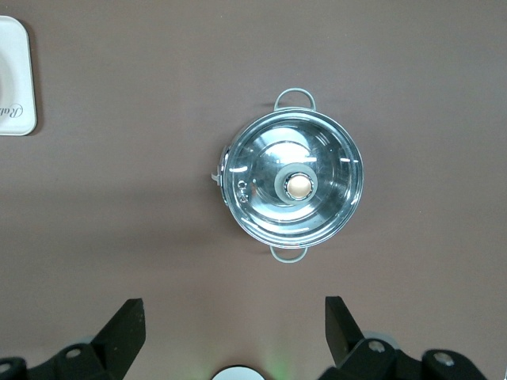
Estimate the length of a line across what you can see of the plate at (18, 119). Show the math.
Real span ≈ 21.2 cm
Edge pixels: (18, 21), (18, 134)
Span in the image = 134 - 21 = 113 px
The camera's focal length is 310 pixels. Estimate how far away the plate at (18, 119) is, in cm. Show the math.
Depth = focal length × real span / span in the image = 310 × 21.2 / 113 = 58.2 cm
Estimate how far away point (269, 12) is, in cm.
59.7
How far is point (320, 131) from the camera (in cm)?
55.9
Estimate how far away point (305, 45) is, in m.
0.611
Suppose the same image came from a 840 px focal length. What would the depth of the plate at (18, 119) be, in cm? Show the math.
Depth = focal length × real span / span in the image = 840 × 21.2 / 113 = 157.6 cm
